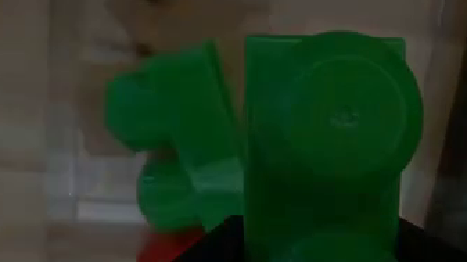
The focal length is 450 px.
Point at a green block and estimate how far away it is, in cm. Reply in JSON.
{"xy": [334, 106], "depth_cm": 7.0}
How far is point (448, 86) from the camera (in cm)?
18.5
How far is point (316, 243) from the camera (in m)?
0.075
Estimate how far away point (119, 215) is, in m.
0.178
